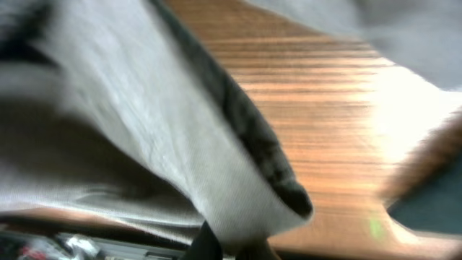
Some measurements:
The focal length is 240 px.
Looking at this photo, what's the depth of the grey cloth at [140, 144]?
6.2 inches
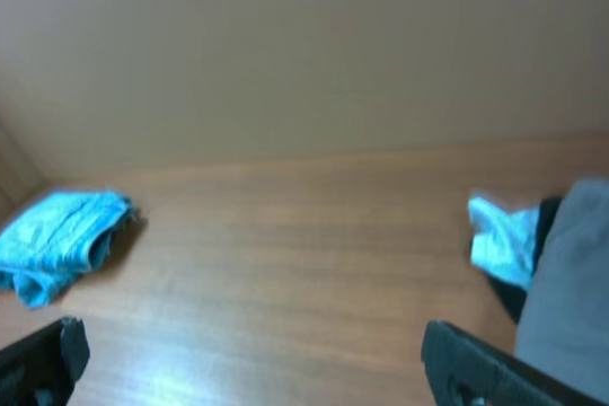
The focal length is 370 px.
Looking at this photo, what's the depth of the grey cloth at [567, 334]?
11.1 inches
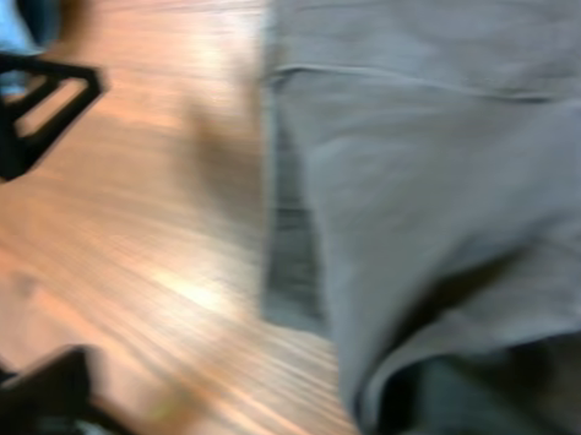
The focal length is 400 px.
Looking at this photo, what's the depth of the grey cloth at [460, 108]?
9.2 inches
